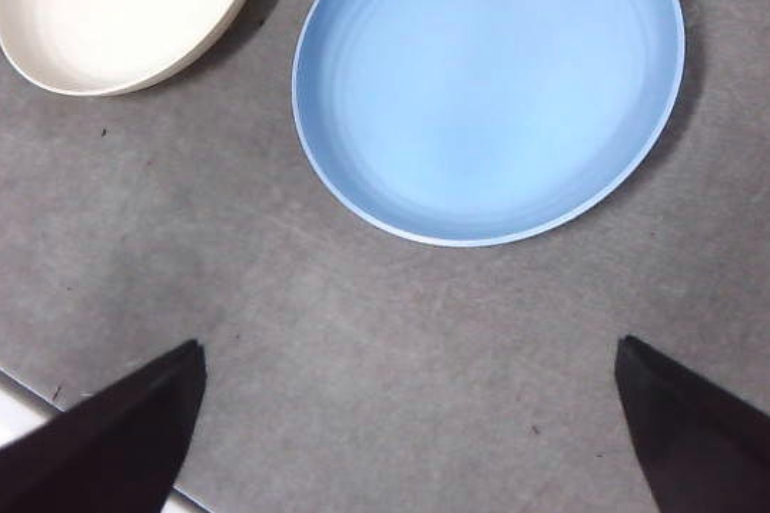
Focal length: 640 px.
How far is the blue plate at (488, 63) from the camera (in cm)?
32.6
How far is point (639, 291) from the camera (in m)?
0.30
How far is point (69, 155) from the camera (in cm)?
41.7
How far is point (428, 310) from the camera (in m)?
0.33
